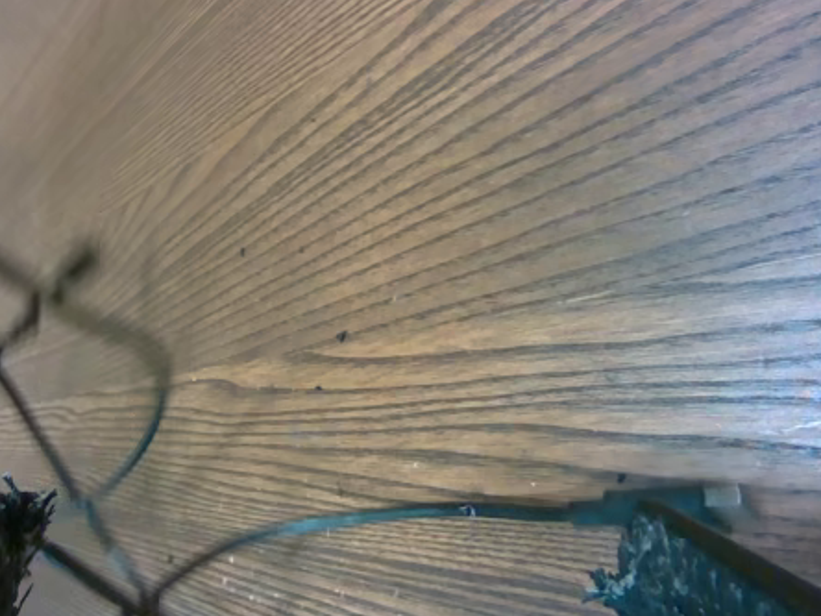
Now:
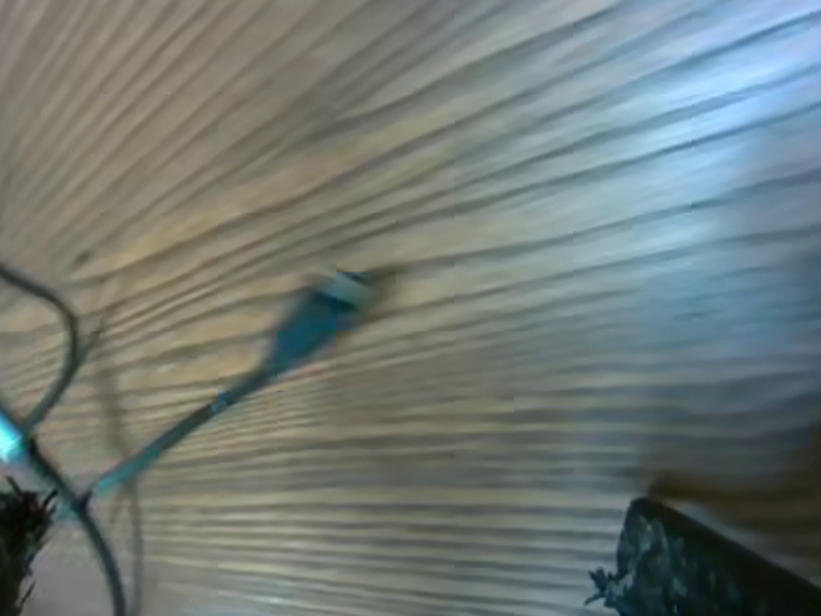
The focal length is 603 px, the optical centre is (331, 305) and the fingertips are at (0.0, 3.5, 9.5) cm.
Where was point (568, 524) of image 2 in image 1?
out of view
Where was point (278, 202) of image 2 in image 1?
[595, 342]
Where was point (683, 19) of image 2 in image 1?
out of view
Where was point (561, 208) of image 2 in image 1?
out of view
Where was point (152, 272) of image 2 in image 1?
[423, 371]
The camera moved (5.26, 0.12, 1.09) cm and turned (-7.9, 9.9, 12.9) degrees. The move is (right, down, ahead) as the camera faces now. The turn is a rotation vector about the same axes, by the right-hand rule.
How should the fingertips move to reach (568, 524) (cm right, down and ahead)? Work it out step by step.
Match in image 1: out of view, so can't triangulate
Depth by eye ≈ 11.6 cm
Right of the camera = (x - centre x) × depth / focal length = (568 - 331) × 11.6 / 603 = 4.6 cm
Down from the camera = (y - centre y) × depth / focal length = (524 - 305) × 11.6 / 603 = 4.2 cm
Offset = (right, down, depth) - fingertips = (4.6, 4.2, 11.6) - (0.0, 3.5, 9.5) = (4.6, 0.7, 2.1) cm
Is that point where the fingertips would close? no
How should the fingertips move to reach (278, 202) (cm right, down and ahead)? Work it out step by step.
Match in image 1: (595, 342)
Lens distortion: small
Without the rotation = (595, 342) rotated by (7.9, -9.9, -12.9) degrees = (473, 214)
Shift in x = 473 - 278 = 195 px
Pixels from centre = 473 - 331 = 142 px
Depth = (focal length × move right - pixels from centre × move ahead) / shift = (603 × 5.26 - 142 × 1.09) / 195 = (3171.78 - 154.78) / 195 = 3017 / 195 = 15.5 cm
Right of the camera = (x - centre x) × depth / focal length = (278 - 331) × 15.5 / 603 = -1.4 cm
Down from the camera = (y - centre y) × depth / focal length = (202 - 305) × 15.5 / 603 = -2.6 cm
Offset = (right, down, depth) - fingertips = (-1.4, -2.6, 15.5) - (0.0, 3.5, 9.5) = (-1.4, -6.1, 6.0) cm
Is that point where the fingertips would close? no
